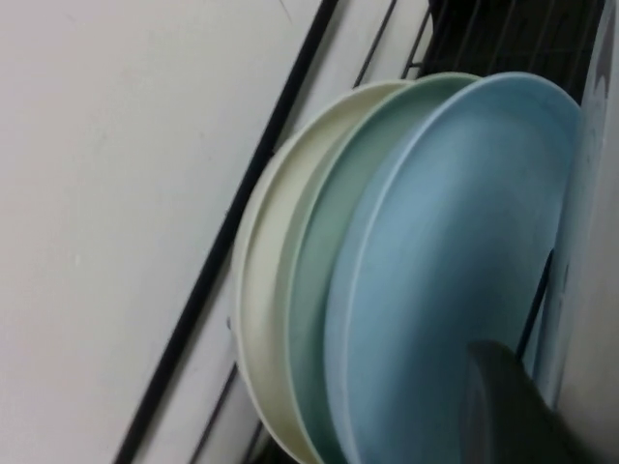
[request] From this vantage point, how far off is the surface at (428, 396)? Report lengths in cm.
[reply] 35.6
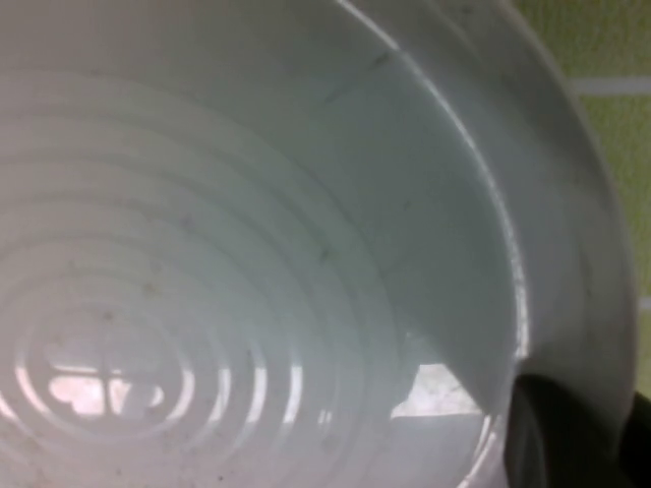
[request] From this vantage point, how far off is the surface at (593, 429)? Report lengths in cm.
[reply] 9.7
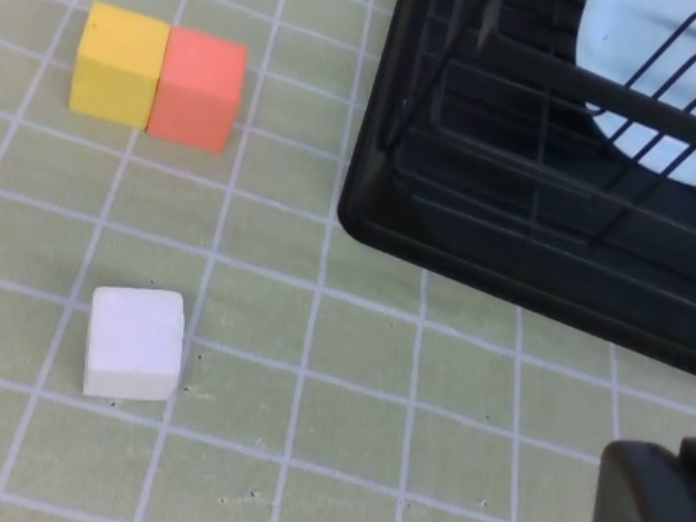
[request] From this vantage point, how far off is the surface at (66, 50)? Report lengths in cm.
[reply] 47.1
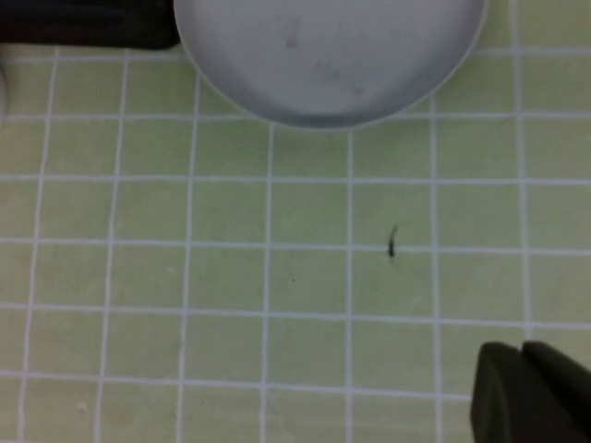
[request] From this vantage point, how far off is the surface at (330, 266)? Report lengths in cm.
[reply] 33.1
